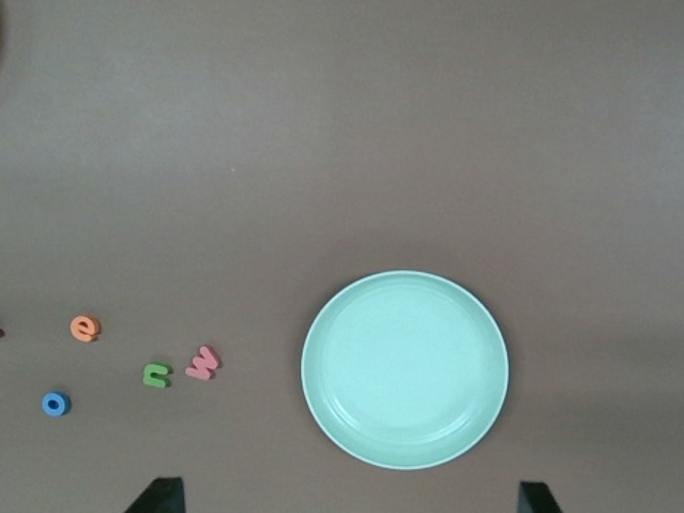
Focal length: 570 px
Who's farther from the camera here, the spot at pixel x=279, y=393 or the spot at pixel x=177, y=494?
the spot at pixel x=279, y=393
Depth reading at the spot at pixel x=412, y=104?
52.8 cm
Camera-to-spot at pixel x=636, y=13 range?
49.2 cm
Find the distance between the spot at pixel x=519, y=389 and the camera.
54.2 cm
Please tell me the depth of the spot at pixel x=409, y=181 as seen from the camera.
53.6 cm
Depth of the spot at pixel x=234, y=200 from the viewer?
56.2 cm
